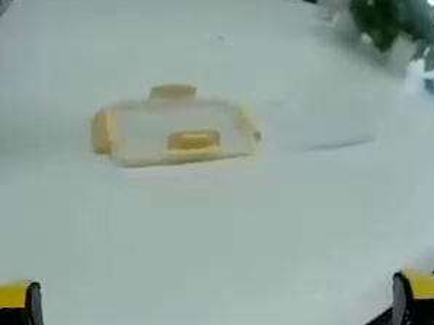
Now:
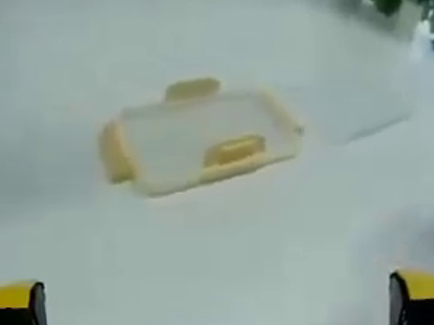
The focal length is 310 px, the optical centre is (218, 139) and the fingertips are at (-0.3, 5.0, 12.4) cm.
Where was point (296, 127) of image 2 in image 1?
[255, 131]
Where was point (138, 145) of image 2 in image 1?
[120, 128]
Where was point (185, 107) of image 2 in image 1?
[167, 106]
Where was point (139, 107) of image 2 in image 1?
[130, 101]
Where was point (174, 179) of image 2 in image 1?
[143, 157]
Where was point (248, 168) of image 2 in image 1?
[206, 157]
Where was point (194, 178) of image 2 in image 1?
[159, 158]
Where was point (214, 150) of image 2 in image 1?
[176, 137]
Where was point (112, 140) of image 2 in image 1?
[101, 122]
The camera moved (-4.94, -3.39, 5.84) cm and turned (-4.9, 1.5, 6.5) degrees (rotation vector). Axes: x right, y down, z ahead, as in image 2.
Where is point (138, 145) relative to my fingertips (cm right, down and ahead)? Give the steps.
Same point in image 1: (120, 128)
Lens distortion: small
Corrected for the turn = (120, 128) rotated by (4.9, -1.5, -6.5) degrees = (108, 113)
Disparity in y = 113 − 145 = -32 px
Pixels from centre = 113 − 139 = -26 px
Depth = (focal length × move down − pixels from centre × move ahead) ÷ disparity = (310 × (-3.39) − (-26) × 5.84) ÷ (-32) = (-1050.9 − (-151.84)) ÷ (-32) = -899.06 ÷ (-32) = 28.1 cm
Right of the camera ≈ -7.5 cm
Down from the camera ≈ 0.6 cm
Offset = (right, down, depth) − fingertips = (-7.5, 0.6, 28.1) − (-0.3, 5.0, 12.4) = (-7.2, -4.4, 15.7) cm
Between the fingers? no
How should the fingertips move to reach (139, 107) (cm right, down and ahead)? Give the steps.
Same point in image 1: (130, 101)
Lens distortion: too large to triangulate
Estimated depth ≈ 32.3 cm
Right of the camera ≈ -8.5 cm
Down from the camera ≈ -3.4 cm
Offset = (right, down, depth) − fingertips = (-8.5, -3.4, 32.3) − (-0.3, 5.0, 12.4) = (-8.2, -8.4, 19.9) cm
Between the fingers? no
